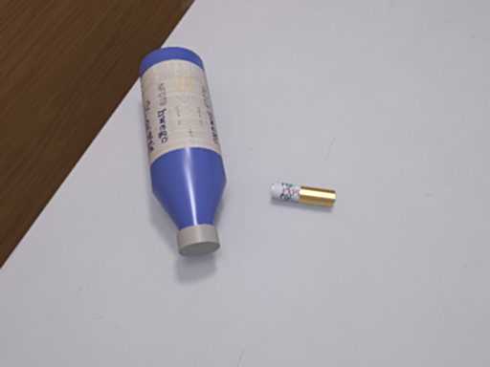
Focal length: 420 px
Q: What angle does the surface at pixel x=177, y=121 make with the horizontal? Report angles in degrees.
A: 0
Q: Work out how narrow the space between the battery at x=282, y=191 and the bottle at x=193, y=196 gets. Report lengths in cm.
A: 4
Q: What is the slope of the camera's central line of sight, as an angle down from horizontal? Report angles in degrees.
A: 63
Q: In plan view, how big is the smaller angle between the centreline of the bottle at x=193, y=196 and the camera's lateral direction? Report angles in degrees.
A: 79
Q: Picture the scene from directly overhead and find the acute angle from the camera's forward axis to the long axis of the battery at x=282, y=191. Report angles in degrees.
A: 78
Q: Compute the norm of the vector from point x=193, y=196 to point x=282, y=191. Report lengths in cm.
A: 8
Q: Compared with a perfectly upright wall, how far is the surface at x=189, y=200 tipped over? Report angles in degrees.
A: 65
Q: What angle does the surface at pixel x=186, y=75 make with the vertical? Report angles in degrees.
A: 64
